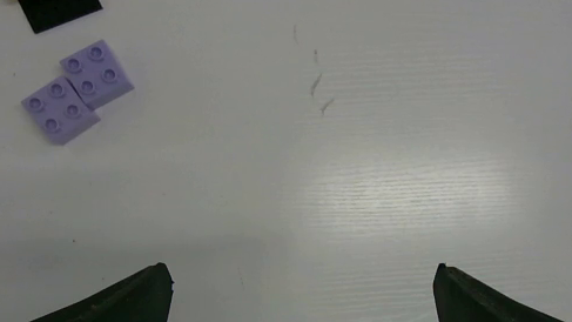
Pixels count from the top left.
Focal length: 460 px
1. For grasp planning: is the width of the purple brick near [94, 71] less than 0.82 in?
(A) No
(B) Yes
A
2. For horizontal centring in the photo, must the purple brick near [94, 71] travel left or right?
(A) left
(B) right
B
